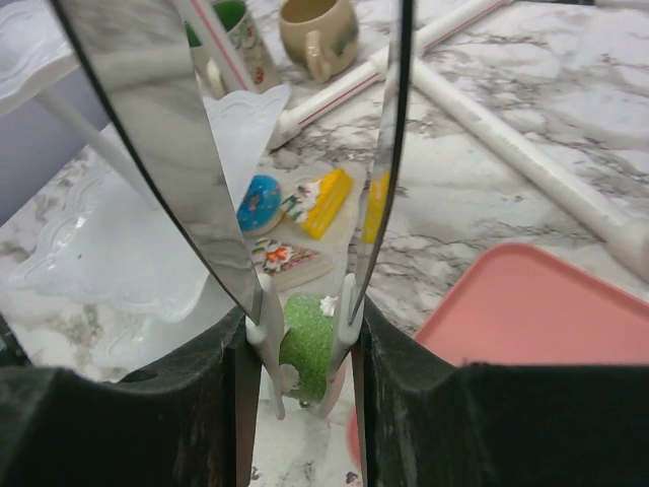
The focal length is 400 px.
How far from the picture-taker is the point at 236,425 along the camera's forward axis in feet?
0.310

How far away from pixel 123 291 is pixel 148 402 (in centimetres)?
24.3

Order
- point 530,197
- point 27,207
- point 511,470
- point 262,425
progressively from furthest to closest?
point 27,207
point 530,197
point 262,425
point 511,470

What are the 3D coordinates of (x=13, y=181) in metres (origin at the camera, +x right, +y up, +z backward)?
(-0.513, 0.107, -0.642)

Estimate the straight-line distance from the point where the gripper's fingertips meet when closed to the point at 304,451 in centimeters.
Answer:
21.5

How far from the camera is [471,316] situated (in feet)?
1.053

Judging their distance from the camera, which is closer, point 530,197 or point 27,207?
point 530,197

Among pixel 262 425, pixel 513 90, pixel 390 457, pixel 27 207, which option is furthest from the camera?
pixel 27 207

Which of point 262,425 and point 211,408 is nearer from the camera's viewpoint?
point 211,408

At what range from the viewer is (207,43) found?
38.1cm

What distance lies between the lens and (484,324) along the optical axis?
315 millimetres

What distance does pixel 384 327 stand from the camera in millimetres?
104

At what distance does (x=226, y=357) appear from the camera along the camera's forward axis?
8.9 centimetres

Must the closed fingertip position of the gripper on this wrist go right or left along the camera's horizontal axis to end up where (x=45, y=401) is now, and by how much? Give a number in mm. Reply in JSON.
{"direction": "left", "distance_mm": 21}

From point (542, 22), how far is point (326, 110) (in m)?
0.280

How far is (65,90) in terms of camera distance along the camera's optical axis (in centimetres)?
64.7

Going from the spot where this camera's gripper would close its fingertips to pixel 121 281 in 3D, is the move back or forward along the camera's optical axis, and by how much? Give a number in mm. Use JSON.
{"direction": "forward", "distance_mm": 121}

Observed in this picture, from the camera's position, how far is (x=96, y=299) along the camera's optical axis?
10.52 inches

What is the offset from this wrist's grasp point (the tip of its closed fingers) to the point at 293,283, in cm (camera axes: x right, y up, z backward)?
(-2.7, -1.6, -23.3)

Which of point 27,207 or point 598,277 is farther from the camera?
point 27,207

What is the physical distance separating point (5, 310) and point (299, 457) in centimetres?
45.2

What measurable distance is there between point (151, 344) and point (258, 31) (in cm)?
40.7

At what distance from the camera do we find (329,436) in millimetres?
311

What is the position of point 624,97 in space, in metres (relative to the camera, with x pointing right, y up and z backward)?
(0.289, 0.145, -0.383)

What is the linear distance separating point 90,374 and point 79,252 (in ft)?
0.625

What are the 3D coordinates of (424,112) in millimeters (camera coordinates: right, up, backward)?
(112, 155, -457)

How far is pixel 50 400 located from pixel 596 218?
36.2 cm
